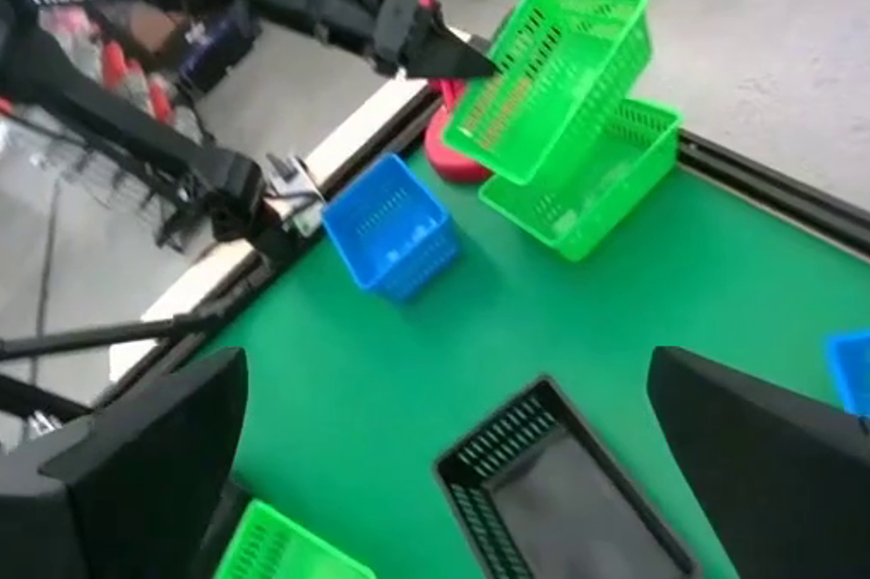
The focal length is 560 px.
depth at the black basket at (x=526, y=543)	391 mm.
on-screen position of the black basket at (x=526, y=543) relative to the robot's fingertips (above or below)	Below.
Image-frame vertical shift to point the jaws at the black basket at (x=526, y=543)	Down.
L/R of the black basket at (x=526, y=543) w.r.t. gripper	Right.
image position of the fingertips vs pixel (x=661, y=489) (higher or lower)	Higher.
